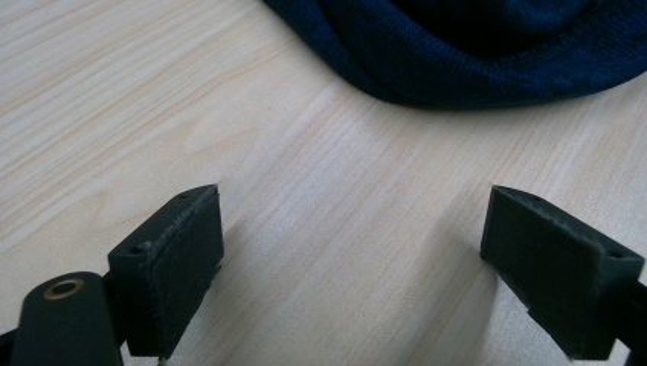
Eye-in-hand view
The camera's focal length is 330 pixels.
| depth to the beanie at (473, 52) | 14cm |
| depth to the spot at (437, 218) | 11cm |
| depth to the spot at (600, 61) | 14cm |
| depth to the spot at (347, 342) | 9cm |
